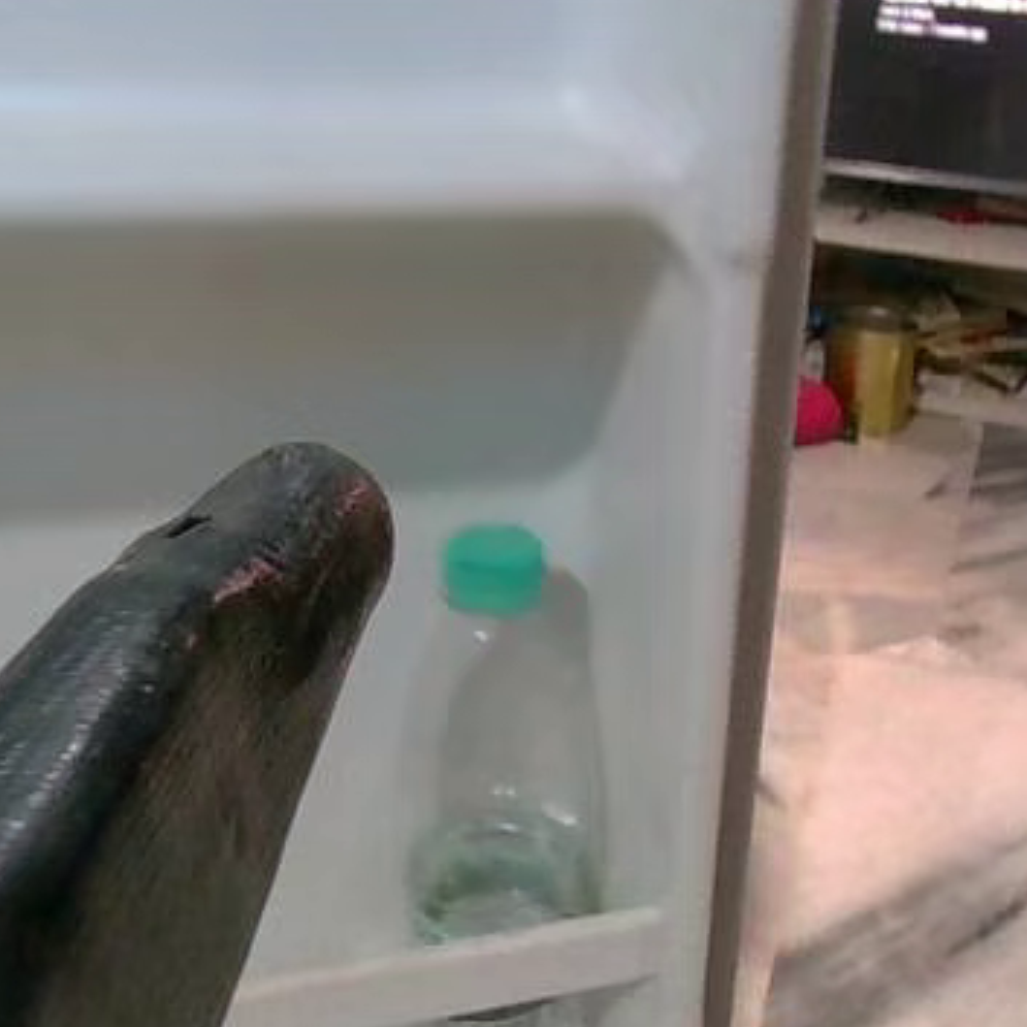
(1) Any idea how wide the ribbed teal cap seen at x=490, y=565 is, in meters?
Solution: Approximately 0.030 meters.
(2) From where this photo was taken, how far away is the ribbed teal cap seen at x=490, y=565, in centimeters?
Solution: Somewhere near 34.8 centimeters.
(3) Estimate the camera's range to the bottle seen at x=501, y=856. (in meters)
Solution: Close to 0.384 meters.
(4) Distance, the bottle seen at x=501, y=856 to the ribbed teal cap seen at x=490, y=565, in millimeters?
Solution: ~105 millimeters
